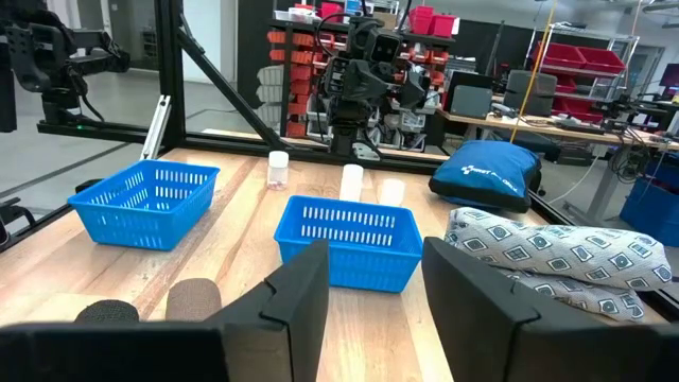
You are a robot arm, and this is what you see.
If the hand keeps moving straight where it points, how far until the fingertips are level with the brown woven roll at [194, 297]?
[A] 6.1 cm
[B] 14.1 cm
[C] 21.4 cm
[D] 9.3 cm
B

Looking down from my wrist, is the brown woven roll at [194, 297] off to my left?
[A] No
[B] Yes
B

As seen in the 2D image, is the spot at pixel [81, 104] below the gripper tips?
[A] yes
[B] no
B

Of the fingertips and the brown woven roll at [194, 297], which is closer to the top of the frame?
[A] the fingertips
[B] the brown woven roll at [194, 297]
A

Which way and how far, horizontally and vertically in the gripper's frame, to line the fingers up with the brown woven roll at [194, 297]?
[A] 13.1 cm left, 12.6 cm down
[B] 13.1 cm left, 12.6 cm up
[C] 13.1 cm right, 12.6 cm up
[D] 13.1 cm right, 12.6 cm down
A

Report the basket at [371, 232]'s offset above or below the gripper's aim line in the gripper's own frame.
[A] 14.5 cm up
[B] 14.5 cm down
B

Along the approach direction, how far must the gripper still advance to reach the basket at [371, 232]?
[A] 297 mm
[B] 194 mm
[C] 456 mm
A

